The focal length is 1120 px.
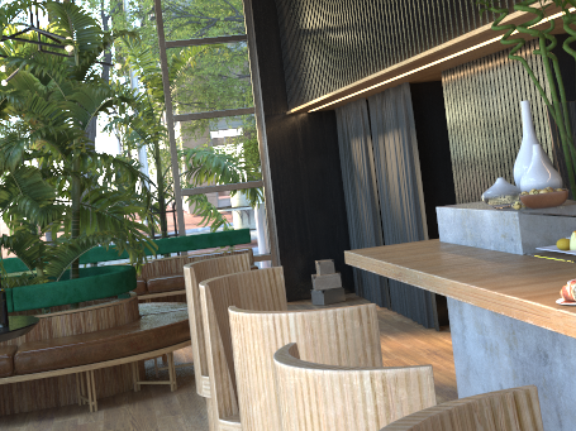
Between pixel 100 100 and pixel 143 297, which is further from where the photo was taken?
pixel 143 297

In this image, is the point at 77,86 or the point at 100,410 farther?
the point at 77,86

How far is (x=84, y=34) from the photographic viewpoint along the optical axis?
863 centimetres

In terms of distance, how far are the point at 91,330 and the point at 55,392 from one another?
0.48 meters

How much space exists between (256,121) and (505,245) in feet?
27.7

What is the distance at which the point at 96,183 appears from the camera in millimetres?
12182

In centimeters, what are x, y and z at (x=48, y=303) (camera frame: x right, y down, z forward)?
(-164, 60, 786)

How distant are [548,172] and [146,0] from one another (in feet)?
29.0

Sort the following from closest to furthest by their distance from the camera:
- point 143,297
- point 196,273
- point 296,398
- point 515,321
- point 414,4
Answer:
1. point 296,398
2. point 515,321
3. point 196,273
4. point 414,4
5. point 143,297

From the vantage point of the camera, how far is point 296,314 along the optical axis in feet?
8.45

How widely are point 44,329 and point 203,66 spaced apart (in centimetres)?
513

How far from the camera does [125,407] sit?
7.57 m

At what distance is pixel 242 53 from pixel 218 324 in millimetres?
9053

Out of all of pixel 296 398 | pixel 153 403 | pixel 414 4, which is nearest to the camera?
pixel 296 398

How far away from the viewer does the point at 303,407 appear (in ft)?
6.15

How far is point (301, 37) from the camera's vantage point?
11.0 metres

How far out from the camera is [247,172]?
1243 centimetres

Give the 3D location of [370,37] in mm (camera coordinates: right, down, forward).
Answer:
(607, -1322, 8231)

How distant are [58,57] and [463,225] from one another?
836 cm

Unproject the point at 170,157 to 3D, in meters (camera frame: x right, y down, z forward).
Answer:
(-1.28, -0.64, 12.29)

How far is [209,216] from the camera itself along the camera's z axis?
40.6 ft

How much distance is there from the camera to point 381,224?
10744 mm

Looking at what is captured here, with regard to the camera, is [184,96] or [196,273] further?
[184,96]
